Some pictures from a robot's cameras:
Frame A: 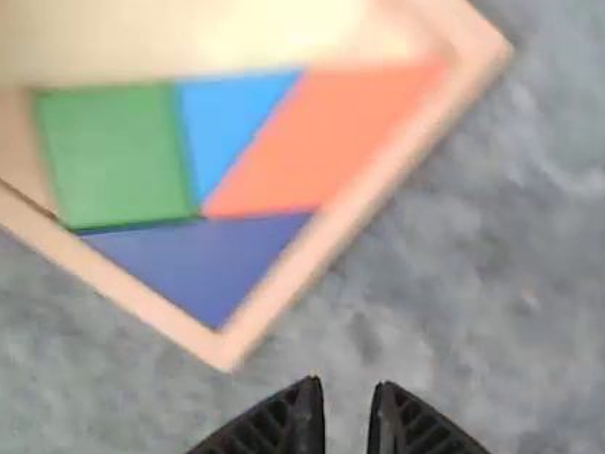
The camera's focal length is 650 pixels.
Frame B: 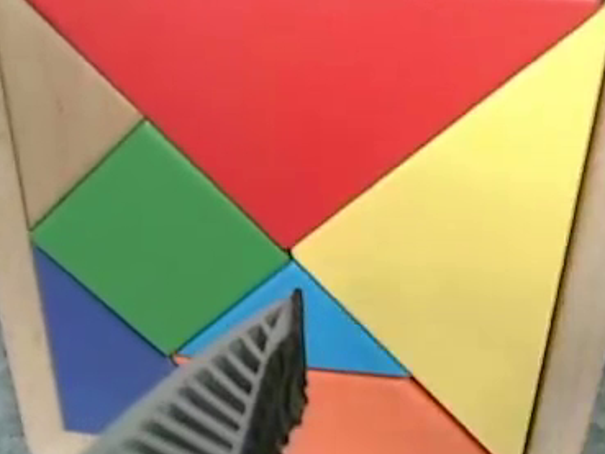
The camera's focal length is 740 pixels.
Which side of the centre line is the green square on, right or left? Left.
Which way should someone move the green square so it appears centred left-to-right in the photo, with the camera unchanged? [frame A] Right.
